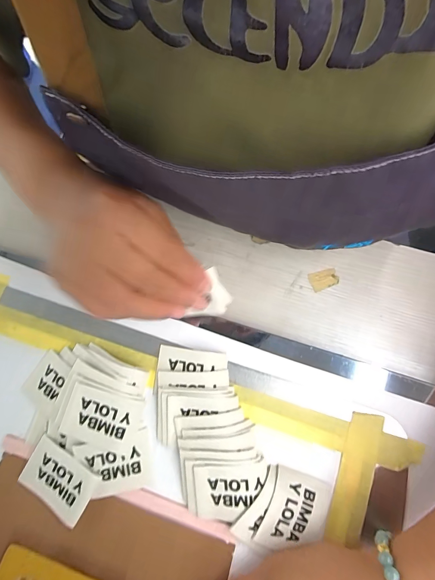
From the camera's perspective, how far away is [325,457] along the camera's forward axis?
238mm

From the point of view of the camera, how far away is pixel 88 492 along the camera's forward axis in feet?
0.772

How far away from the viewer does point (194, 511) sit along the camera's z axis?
233mm

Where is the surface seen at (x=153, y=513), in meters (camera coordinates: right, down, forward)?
(-0.048, 0.168, 0.238)

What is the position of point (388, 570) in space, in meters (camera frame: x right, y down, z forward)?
(0.095, 0.156, 0.177)

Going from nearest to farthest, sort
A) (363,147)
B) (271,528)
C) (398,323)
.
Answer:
(363,147) → (271,528) → (398,323)

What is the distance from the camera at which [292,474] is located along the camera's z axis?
0.768 feet

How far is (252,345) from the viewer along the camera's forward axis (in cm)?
26.1

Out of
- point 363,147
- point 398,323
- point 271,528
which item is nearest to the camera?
point 363,147

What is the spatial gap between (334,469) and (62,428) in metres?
0.207

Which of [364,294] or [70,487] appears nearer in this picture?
[70,487]

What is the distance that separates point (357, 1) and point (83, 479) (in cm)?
32.2

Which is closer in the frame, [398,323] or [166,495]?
[166,495]

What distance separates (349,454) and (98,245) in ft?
0.753

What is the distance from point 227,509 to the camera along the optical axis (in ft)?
0.746

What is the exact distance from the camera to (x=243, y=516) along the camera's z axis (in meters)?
0.226

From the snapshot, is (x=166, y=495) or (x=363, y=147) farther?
(x=166, y=495)

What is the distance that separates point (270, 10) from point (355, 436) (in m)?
0.264

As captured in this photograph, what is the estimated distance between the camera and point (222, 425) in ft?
0.777

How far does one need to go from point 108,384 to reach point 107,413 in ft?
0.070

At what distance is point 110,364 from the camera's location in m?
0.250

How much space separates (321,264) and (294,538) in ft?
0.702

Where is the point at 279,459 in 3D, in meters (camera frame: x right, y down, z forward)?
(0.046, 0.128, 0.239)
